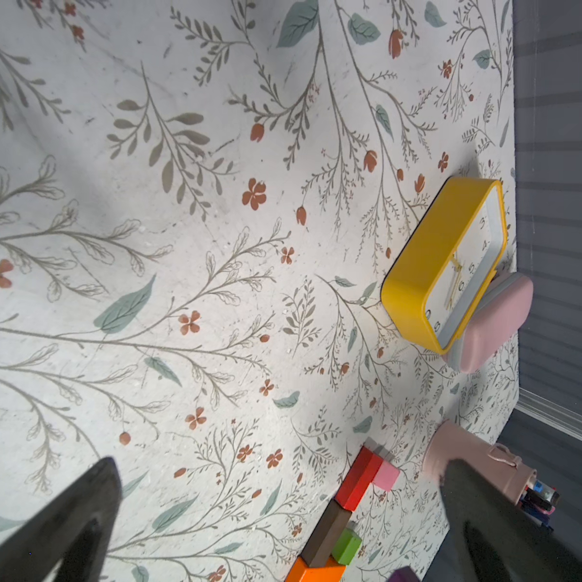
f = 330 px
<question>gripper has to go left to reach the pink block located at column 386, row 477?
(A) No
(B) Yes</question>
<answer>(A)</answer>
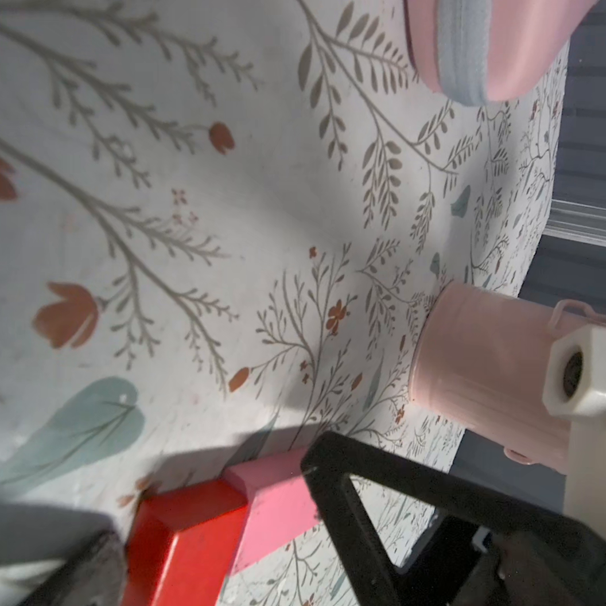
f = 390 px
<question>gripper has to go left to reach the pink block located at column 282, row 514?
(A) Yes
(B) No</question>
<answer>(A)</answer>
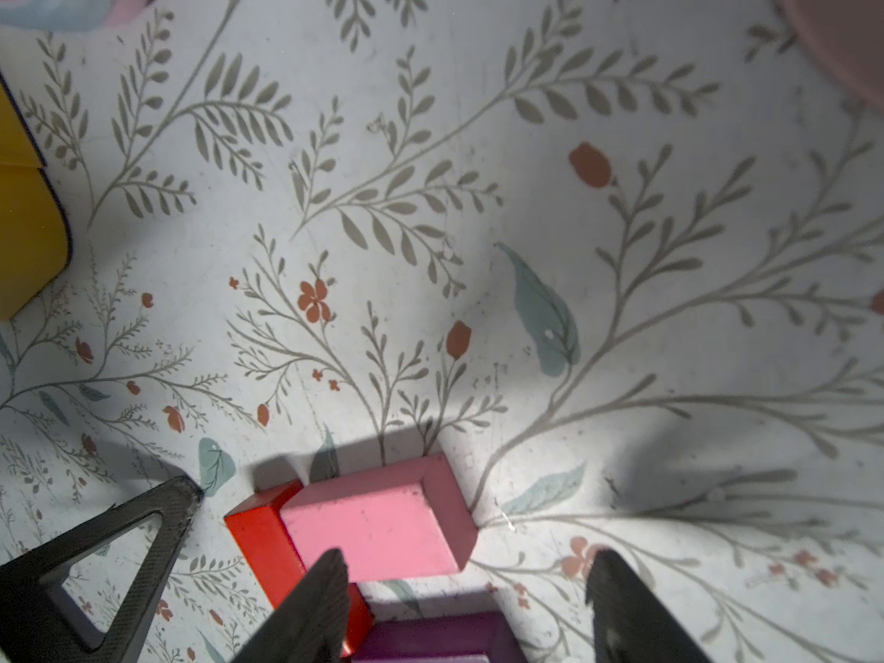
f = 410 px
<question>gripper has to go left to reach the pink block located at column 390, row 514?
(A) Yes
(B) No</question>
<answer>(A)</answer>
